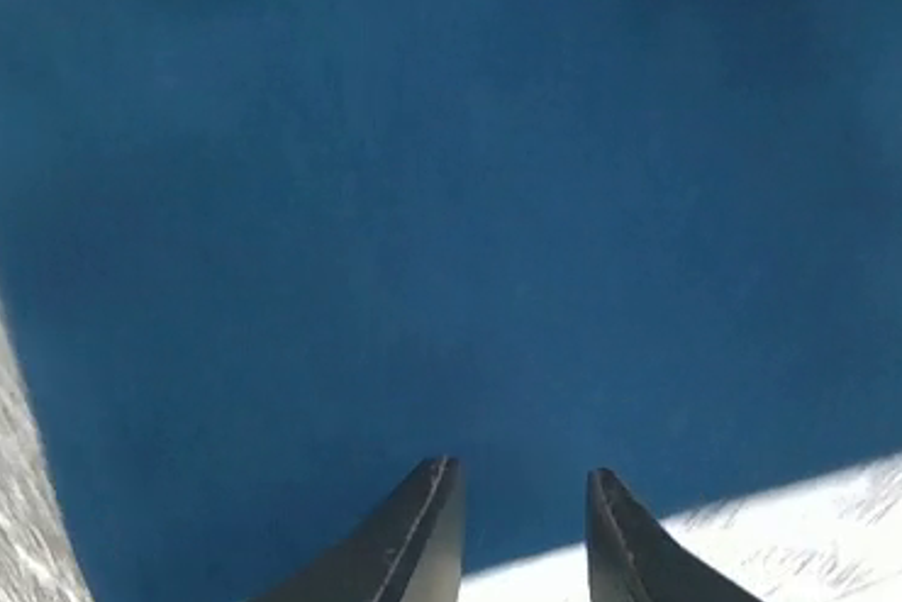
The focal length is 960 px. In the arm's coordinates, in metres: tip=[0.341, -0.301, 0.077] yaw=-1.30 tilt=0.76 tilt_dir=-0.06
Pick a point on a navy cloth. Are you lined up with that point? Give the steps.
Navy cloth: at (520, 125)
Where the gripper would land, going straight down: (455, 428)
Gap right in the image ≈ 0.011 m
Gap up in the image ≈ 0.059 m
Image right, in the arm's axes = (cos(yaw), sin(yaw)) = (cos(-1.30), sin(-1.30)) = (0.267, -0.964)
Image up, in the arm's axes = (-sin(yaw), cos(yaw)) = (0.964, 0.267)
Move = gap right * image right + gap up * image up = 0.011 * (0.267, -0.964) + 0.059 * (0.964, 0.267) = (0.060, 0.005) m
Target = tip + move = (0.341, -0.301) + (0.060, 0.005) = (0.401, -0.296) m
Length of the move = sqrt(0.060^2 + 0.005^2) = 0.060 m
Lined up (within 0.02 m)? 0.060 >= 0.02, so no
